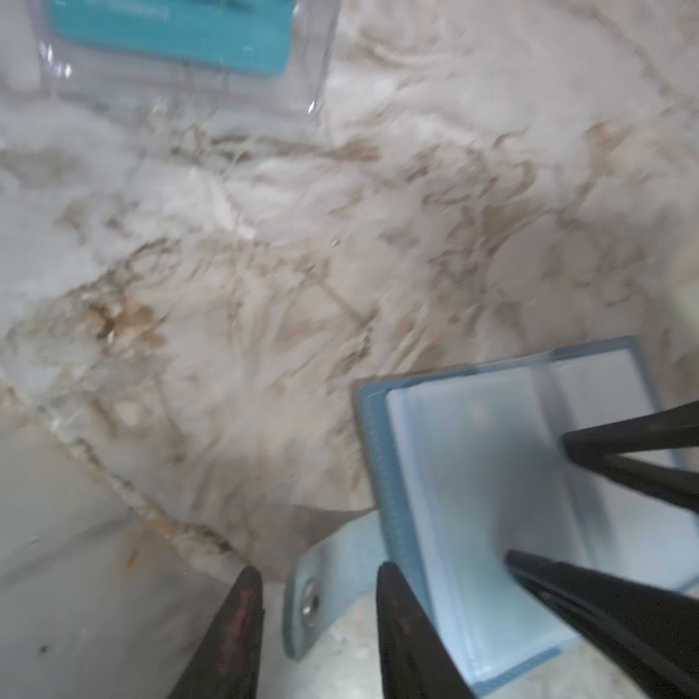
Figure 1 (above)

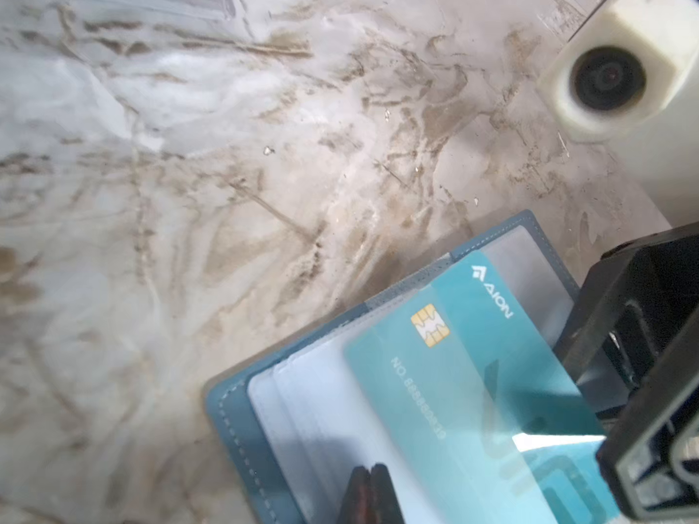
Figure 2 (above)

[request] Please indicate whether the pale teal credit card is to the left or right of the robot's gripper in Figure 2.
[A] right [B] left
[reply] [A]
